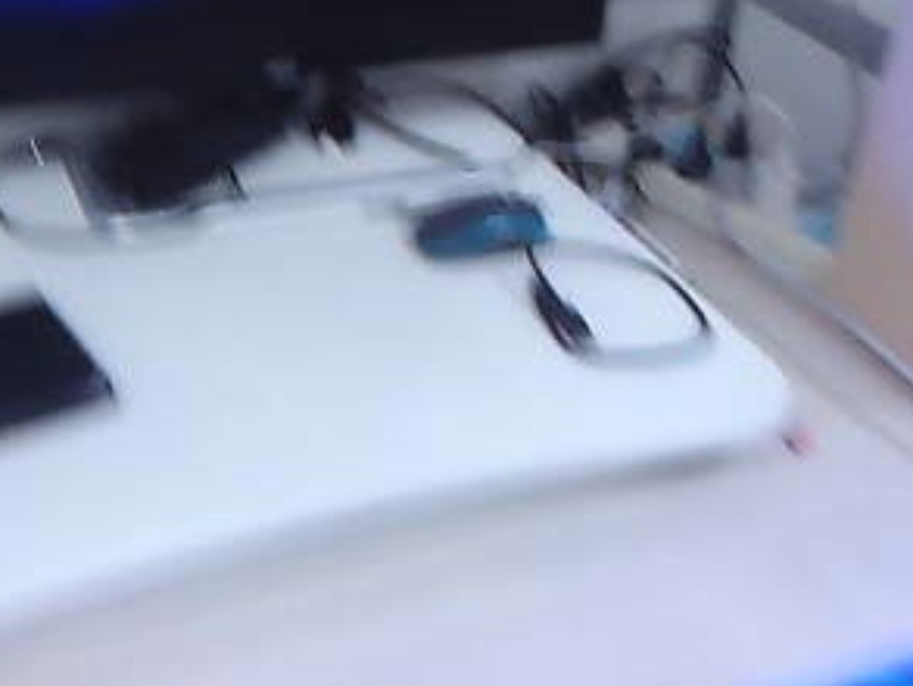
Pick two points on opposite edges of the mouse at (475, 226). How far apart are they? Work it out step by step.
Real span: about 9.2 cm
Endpoints: (412, 239), (541, 213)
Span in pixels = sqrt((541 - 412)^2 + (239 - 213)^2) = 132 px
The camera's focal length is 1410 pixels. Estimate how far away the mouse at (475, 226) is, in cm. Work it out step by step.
Depth = focal length * real span / span in pixels = 1410 * 9.2 / 132 = 98.3 cm
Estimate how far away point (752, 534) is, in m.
0.85
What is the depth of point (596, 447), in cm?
82.3
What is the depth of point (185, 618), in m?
0.76
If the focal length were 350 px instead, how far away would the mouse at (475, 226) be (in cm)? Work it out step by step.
Depth = focal length * real span / span in pixels = 350 * 9.2 / 132 = 24.4 cm
